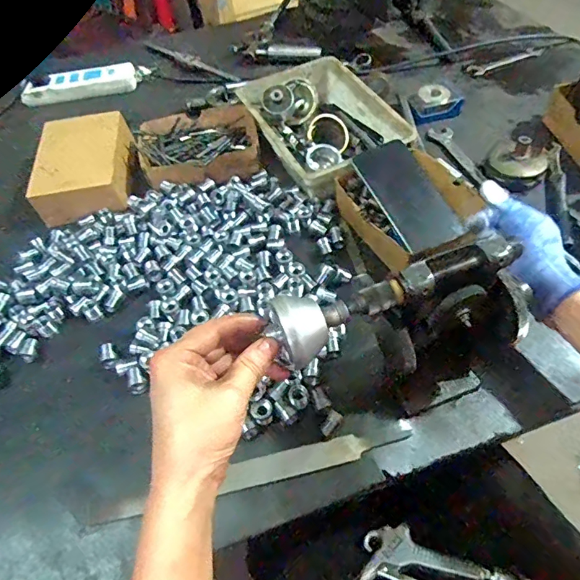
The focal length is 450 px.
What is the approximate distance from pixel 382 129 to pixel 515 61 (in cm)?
36.4

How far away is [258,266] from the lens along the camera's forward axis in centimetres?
55.9

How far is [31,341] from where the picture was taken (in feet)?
1.708

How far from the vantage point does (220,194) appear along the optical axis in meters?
0.621

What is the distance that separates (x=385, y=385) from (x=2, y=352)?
1.397ft

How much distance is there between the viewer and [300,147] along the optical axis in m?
0.690

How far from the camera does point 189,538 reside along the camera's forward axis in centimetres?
25.5

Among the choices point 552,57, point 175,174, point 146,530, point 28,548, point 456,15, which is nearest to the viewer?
point 146,530

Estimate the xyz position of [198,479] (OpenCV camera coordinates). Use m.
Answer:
(-0.053, 0.111, 0.266)

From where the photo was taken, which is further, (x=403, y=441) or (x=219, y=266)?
(x=219, y=266)

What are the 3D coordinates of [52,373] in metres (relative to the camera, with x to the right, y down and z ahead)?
(-0.260, 0.091, 0.496)

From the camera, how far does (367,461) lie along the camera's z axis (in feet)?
1.382

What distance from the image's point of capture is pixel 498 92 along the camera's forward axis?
30.90 inches

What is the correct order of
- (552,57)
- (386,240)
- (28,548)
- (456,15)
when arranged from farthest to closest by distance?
(456,15)
(552,57)
(386,240)
(28,548)

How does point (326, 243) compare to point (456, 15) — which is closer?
point (326, 243)

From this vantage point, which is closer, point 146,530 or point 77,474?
point 146,530

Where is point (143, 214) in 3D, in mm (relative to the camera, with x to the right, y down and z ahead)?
(-199, -103, 615)

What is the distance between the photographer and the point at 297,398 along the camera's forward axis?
45.1 centimetres

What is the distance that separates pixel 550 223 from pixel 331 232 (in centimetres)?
25.0

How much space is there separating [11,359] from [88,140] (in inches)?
13.03

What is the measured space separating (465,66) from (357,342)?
2.068ft

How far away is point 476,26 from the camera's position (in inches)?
35.69

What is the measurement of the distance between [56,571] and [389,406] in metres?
0.331
